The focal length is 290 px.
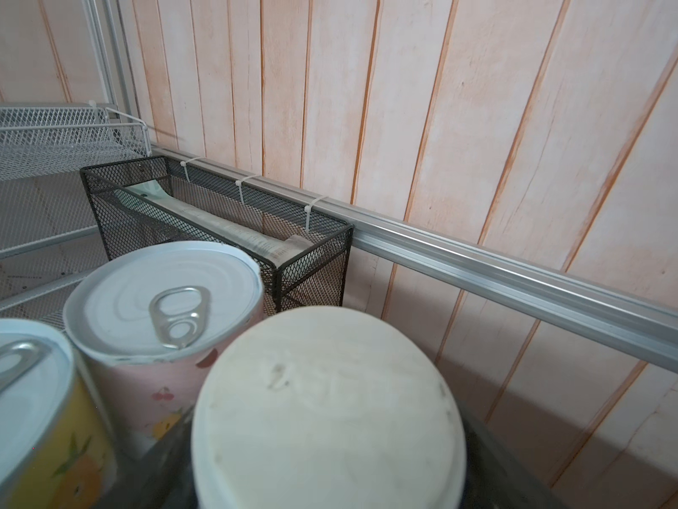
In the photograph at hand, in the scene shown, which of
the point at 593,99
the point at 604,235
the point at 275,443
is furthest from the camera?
the point at 604,235

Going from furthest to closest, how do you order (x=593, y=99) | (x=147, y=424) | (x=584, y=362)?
(x=584, y=362)
(x=593, y=99)
(x=147, y=424)

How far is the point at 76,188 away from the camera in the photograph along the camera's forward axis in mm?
440

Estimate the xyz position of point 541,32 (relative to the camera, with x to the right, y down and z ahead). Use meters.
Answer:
(0.146, -0.151, 0.210)

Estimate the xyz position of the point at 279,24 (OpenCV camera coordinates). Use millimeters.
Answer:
(-66, -235, 301)

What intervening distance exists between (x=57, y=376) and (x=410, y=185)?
283 millimetres

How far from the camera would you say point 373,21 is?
0.850ft

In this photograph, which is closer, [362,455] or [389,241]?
[362,455]

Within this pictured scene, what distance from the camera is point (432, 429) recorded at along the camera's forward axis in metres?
0.070

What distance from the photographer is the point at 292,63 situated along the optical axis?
1.018ft

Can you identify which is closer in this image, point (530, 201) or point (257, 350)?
point (257, 350)

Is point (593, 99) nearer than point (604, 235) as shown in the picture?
Yes

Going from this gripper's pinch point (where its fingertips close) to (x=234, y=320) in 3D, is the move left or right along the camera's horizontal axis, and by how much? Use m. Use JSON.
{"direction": "left", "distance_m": 0.035}

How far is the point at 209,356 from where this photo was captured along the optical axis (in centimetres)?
10.2

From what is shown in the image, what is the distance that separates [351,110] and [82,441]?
304mm

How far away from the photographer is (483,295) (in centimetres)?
25.1

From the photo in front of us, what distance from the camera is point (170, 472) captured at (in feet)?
0.217

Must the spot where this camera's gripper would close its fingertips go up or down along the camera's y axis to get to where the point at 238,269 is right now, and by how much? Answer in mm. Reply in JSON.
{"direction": "up", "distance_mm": 42}

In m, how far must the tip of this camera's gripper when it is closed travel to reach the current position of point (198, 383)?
0.046

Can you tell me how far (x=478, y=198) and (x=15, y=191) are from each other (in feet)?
1.993

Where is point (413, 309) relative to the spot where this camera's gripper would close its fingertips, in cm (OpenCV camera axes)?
(9.3, 1.2, 24.7)

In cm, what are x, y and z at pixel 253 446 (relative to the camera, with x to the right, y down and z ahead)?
(-1.9, 3.9, 6.1)

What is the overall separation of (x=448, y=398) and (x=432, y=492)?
2.3 centimetres

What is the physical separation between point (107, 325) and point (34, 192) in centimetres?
49.3

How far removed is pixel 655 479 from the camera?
274mm

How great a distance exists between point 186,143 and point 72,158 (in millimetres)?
145

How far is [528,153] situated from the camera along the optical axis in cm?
23.9
